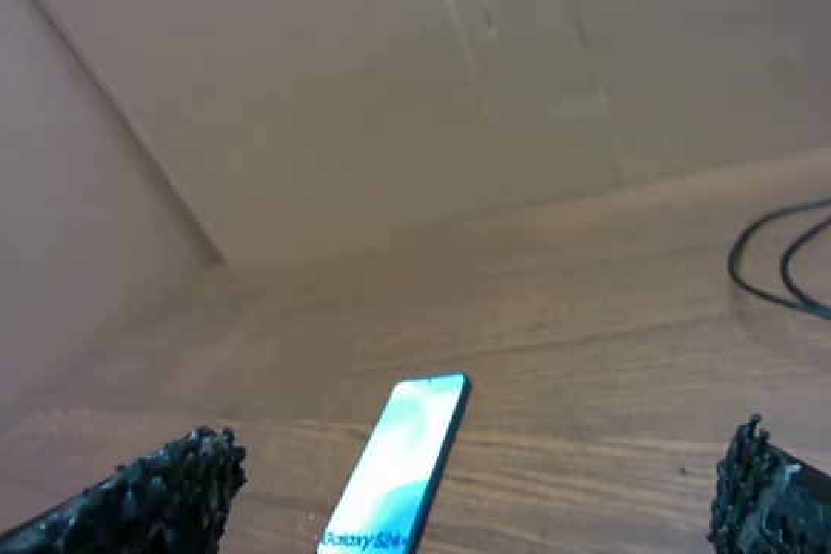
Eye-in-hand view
Prompt: The phone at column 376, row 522: how far above or below the gripper axis, as the wrist camera sees it in metres?
Response: 0.22 m down

Prompt: How much do the fingers need to go left or right to get in line with the phone in metres?
Response: 0.07 m to the left

